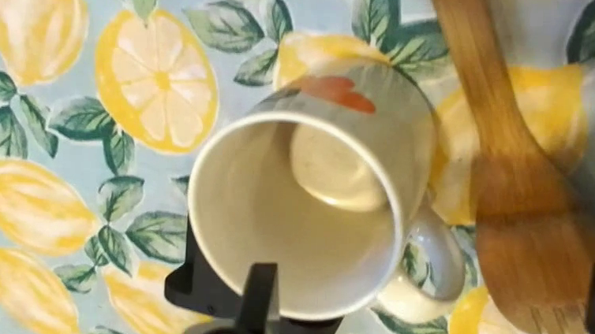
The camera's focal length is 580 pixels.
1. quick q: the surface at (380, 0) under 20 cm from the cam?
No.
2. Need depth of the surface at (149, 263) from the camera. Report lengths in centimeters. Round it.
It's roughly 36 cm from the lens.
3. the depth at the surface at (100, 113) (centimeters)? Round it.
About 33 cm.
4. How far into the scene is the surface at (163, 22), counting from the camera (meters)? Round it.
Its depth is about 0.30 m.
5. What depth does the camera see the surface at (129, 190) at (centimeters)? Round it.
Roughly 35 cm from the viewpoint.
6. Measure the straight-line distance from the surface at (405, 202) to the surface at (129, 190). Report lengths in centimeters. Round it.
approx 20 cm
